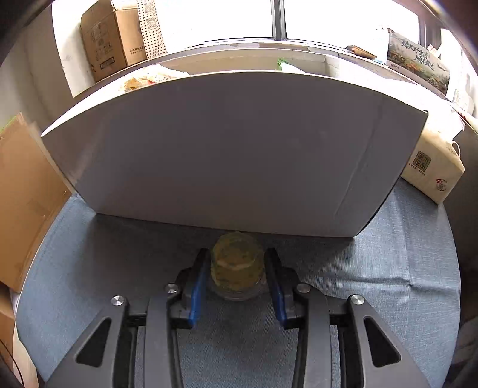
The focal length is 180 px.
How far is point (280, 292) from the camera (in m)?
0.077
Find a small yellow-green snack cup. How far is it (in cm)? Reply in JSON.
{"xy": [237, 266], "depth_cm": 11.5}
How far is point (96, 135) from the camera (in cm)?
8.8
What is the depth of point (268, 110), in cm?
7.0
